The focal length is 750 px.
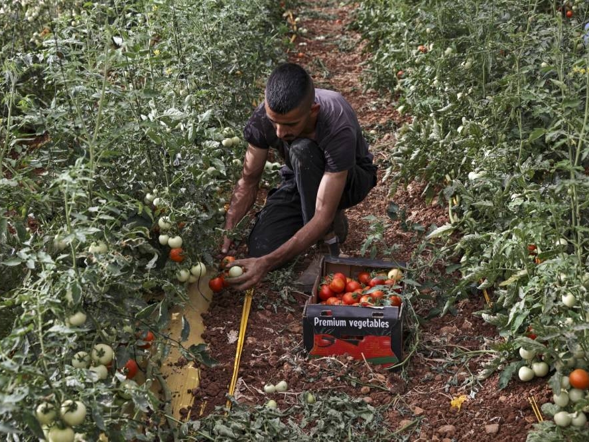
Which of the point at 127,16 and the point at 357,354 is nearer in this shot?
the point at 357,354

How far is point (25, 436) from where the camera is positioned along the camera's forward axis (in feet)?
6.70

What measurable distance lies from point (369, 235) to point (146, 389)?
1.48 m

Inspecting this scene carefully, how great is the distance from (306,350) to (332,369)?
143 millimetres

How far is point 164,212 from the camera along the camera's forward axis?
3.12 metres

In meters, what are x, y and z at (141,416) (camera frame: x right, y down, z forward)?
(-0.53, 0.67, 2.59)

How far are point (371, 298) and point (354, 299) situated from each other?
89mm

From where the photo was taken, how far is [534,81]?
3.63 meters

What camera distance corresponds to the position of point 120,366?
7.88 ft

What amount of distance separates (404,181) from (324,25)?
13.4 feet

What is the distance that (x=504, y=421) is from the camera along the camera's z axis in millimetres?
2647

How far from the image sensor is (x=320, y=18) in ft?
26.2

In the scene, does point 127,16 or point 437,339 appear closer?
point 437,339

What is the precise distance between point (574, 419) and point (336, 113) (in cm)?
162

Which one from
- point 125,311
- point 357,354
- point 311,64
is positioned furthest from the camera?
point 311,64

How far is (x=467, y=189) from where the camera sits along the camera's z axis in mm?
3487

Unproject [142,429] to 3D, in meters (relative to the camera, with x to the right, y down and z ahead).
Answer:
(-0.52, 0.71, 2.57)

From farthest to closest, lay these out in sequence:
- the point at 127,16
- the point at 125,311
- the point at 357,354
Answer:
1. the point at 127,16
2. the point at 357,354
3. the point at 125,311

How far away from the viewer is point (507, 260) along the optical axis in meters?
2.90

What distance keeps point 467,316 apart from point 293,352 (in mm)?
771

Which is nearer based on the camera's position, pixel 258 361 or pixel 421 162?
pixel 258 361

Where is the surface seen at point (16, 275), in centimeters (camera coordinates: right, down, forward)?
(-99, 20, 269)

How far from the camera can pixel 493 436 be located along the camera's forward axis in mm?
2607
